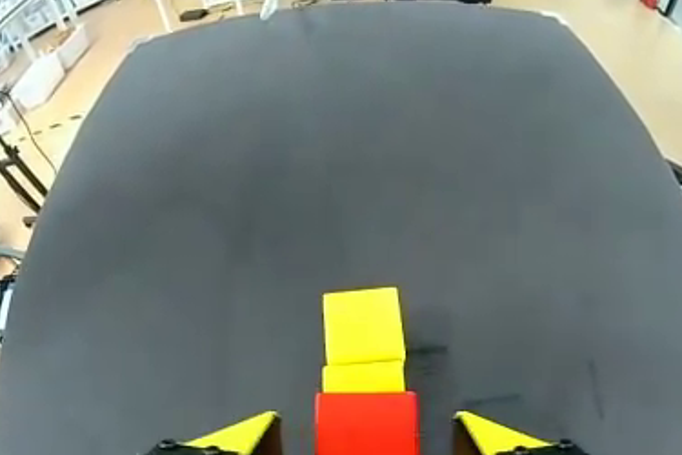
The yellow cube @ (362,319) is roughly 3 cm across.
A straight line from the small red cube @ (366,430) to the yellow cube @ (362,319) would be 5 cm long.
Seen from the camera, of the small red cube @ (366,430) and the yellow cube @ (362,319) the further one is the yellow cube.
